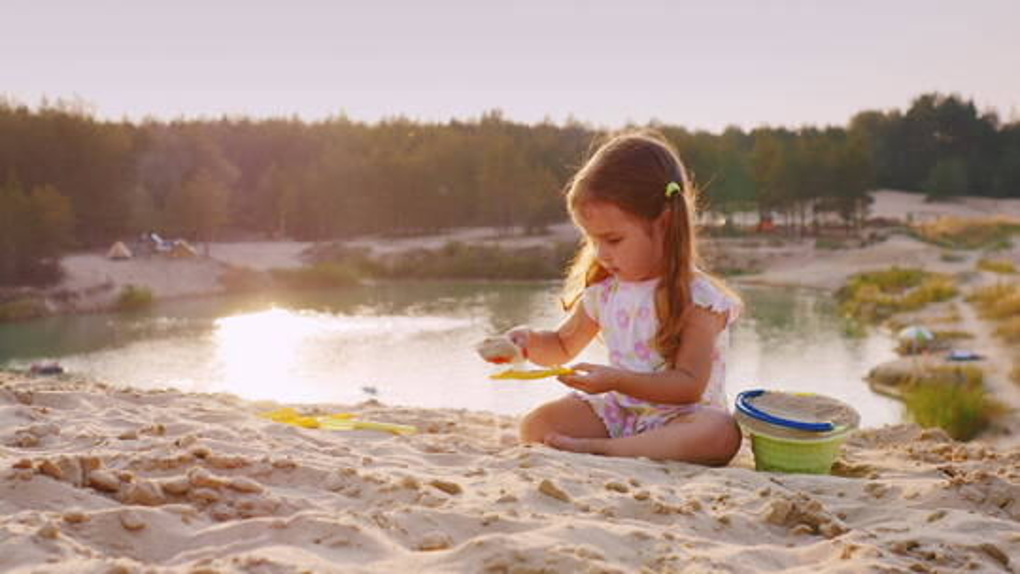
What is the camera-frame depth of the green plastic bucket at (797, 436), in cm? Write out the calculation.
Opposite edges: (734, 414), (860, 424)
Physical span across the view ≈ 39.6 cm
Span in pixels = √((860 - 734)² + (424 - 414)²) = 126 px
Focal length ≈ 870 px
Depth = focal length · physical span / span in pixels = 870 · 39.6 / 126 = 273.4 cm
